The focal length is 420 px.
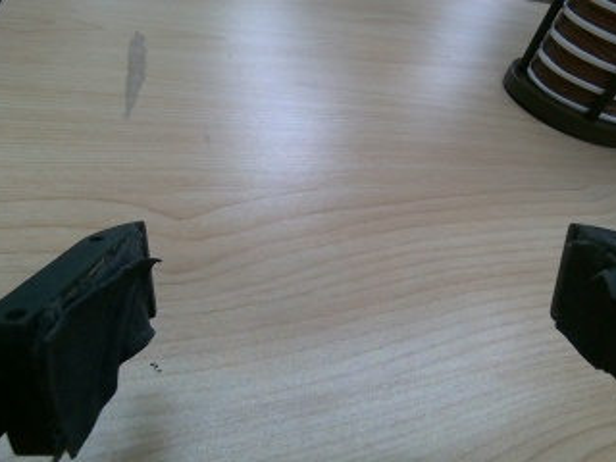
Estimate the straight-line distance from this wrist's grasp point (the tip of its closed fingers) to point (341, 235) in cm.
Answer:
5.6

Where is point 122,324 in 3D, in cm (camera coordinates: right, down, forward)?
(-3.5, 1.7, 7.8)

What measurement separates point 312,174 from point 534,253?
10.5 centimetres

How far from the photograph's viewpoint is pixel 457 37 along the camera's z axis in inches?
14.51

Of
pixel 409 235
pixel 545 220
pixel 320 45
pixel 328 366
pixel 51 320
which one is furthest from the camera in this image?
pixel 320 45

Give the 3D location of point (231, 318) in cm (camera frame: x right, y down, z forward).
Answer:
(-2.4, 2.8, 13.4)

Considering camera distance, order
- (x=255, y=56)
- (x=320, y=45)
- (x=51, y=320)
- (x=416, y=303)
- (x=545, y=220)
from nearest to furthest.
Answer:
(x=51, y=320), (x=416, y=303), (x=545, y=220), (x=255, y=56), (x=320, y=45)

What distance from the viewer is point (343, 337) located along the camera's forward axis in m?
0.137

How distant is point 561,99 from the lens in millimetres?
273

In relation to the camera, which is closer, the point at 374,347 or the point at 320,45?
the point at 374,347

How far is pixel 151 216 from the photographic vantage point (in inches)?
6.19

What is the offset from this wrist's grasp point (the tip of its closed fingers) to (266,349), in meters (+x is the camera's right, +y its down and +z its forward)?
(-0.023, 0.029, 0.016)

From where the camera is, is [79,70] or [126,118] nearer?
[126,118]

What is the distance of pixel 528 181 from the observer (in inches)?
8.83

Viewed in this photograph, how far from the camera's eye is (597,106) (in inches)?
10.30

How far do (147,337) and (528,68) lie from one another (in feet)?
1.046

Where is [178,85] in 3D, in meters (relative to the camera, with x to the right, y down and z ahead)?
(-0.069, -0.077, 0.223)

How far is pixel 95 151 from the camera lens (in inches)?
6.92

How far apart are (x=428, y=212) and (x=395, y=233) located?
0.080 feet

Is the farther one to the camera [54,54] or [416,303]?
[54,54]

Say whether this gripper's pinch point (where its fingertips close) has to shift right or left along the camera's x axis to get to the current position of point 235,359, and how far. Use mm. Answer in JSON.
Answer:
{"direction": "left", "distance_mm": 32}

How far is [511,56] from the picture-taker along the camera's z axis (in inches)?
14.29

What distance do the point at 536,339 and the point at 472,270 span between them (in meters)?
0.034

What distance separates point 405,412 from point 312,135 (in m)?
0.140

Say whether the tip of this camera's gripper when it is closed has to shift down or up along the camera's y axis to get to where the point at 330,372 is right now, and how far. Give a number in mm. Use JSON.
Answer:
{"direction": "down", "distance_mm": 36}

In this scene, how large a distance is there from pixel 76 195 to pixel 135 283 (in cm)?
9.5

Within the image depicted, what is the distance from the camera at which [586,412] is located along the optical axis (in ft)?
0.441
